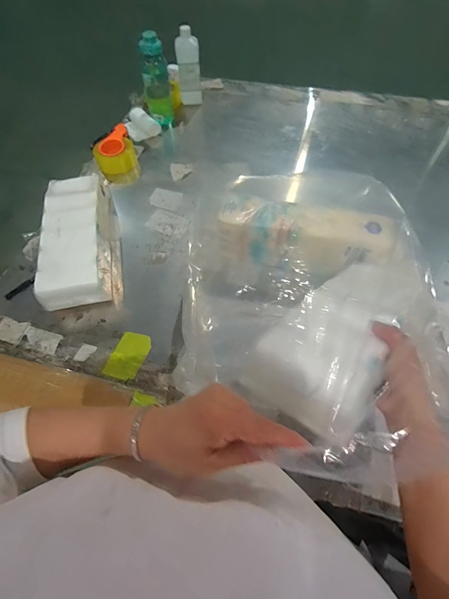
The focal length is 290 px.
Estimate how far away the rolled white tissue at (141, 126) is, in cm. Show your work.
Edges: (130, 110), (159, 135)
Real size: about 13.9 cm
Apparent size = sqrt((159 - 130)^2 + (135 - 110)^2) = 38 px
Depth = focal length * real size / apparent size = 290 * 13.9 / 38 = 106.1 cm
